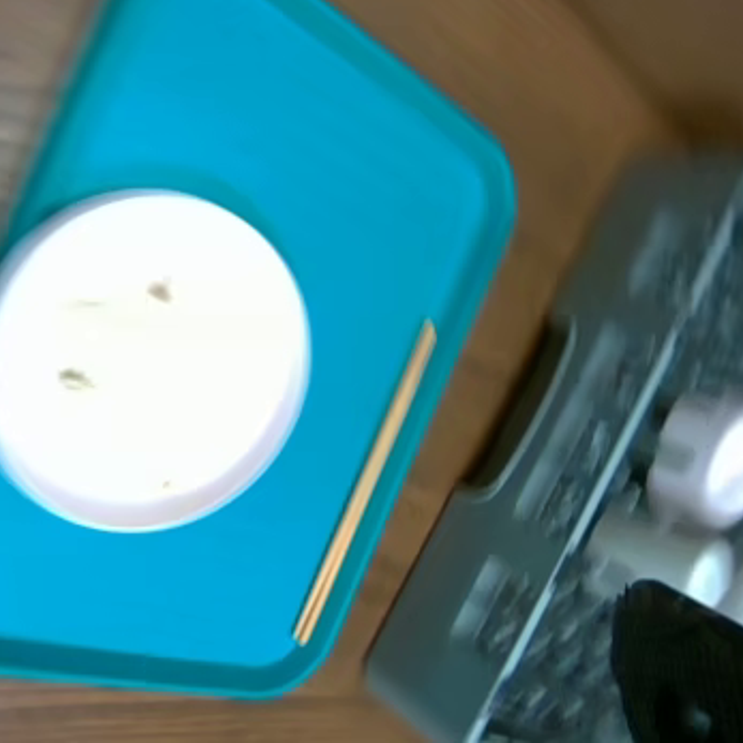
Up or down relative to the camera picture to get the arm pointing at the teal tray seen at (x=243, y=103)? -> up
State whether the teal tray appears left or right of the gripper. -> left
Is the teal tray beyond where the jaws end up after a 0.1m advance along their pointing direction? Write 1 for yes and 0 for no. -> 1
